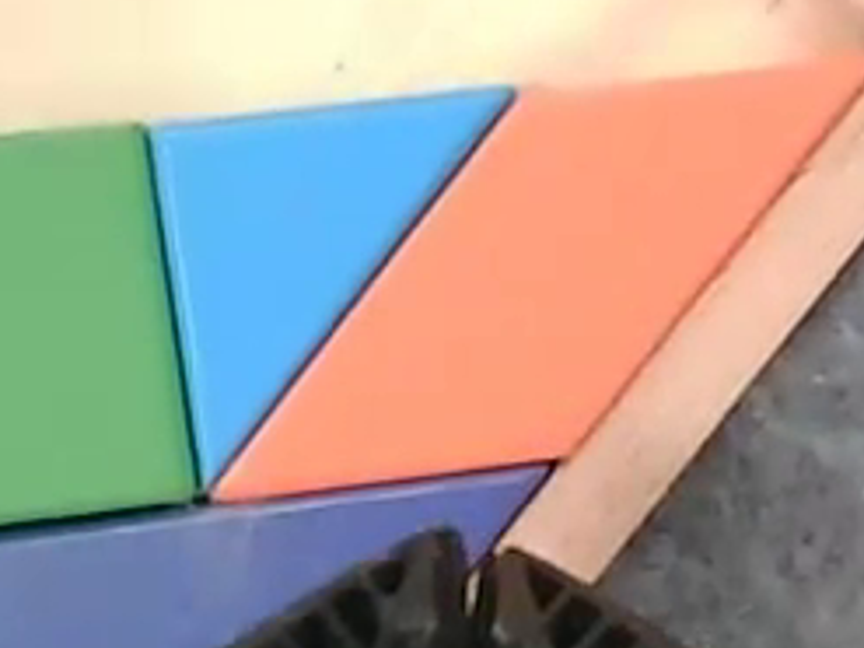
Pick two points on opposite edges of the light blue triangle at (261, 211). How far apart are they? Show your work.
Physical span ≈ 2.5 cm
Edge pixels: (154, 129), (362, 289)
Span in pixels = √((362 − 154)² + (289 − 129)²) = 262 px
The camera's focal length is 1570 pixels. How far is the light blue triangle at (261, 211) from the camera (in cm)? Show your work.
Depth = focal length × physical span / span in pixels = 1570 × 2.5 / 262 = 15.0 cm
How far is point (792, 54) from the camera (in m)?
0.158
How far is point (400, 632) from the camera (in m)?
0.117
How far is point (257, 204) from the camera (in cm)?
15.2
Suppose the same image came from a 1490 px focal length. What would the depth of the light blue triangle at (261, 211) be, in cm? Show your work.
Depth = focal length × physical span / span in pixels = 1490 × 2.5 / 262 = 14.2 cm
